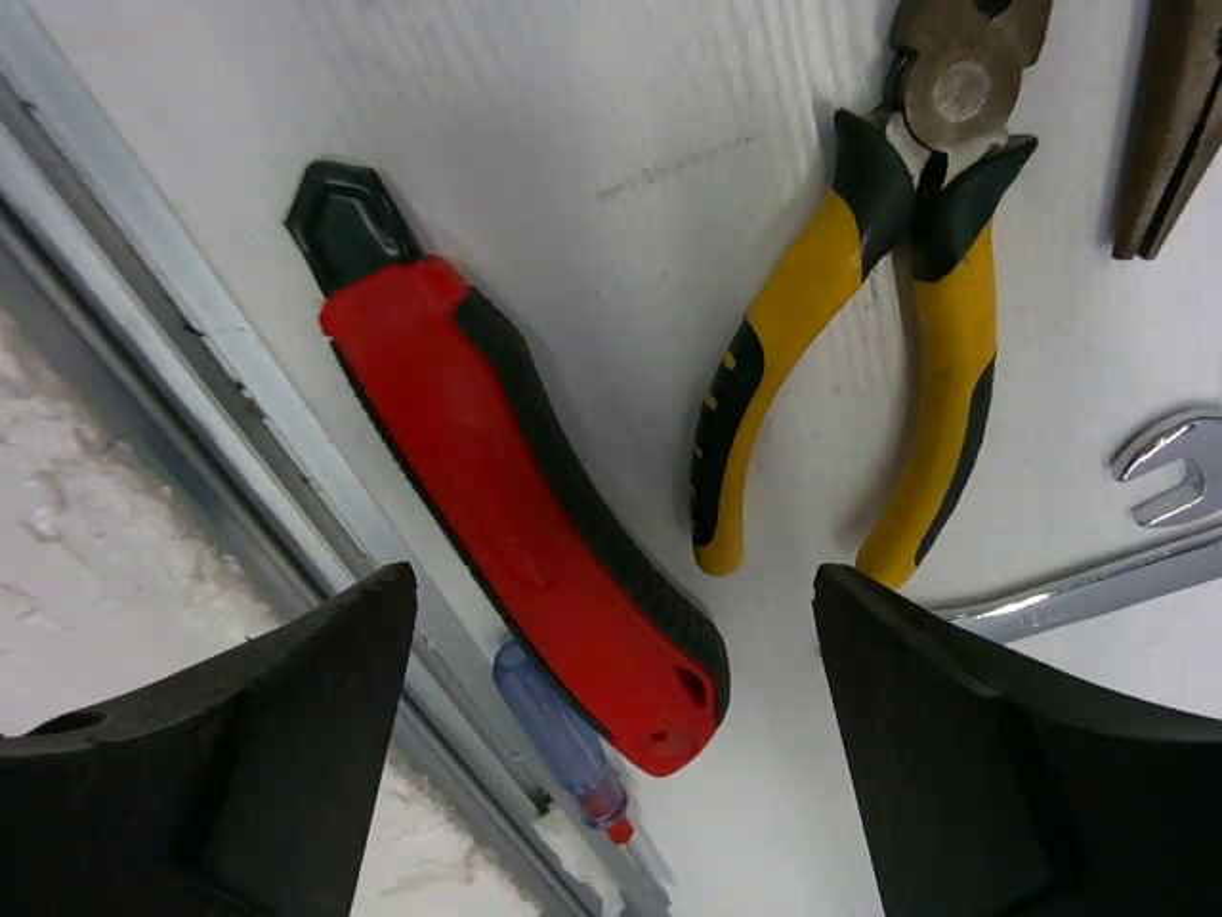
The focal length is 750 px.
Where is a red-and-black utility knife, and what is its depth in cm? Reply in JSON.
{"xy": [516, 516], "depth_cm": 15.2}
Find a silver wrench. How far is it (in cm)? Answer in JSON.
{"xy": [1146, 554], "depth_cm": 18.4}
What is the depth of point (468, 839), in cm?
23.7
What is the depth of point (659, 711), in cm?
18.2
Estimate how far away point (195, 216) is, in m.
0.14
